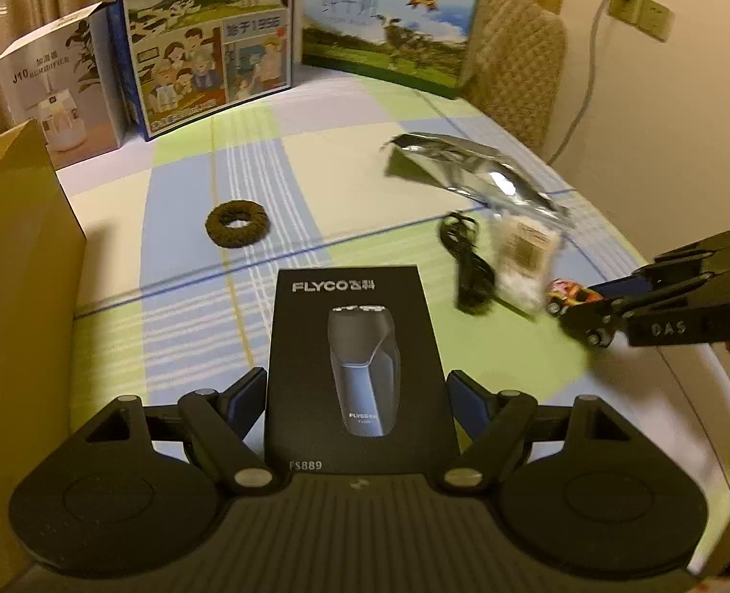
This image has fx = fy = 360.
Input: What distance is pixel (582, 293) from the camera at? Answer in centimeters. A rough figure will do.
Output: 23 centimeters
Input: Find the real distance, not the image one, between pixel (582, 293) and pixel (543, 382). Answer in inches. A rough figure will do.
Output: 3 inches
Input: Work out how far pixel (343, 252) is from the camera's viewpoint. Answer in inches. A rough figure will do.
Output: 11 inches
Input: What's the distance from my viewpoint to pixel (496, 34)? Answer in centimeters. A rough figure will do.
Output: 56 centimeters
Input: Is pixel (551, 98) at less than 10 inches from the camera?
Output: no
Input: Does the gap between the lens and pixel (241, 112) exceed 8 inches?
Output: yes
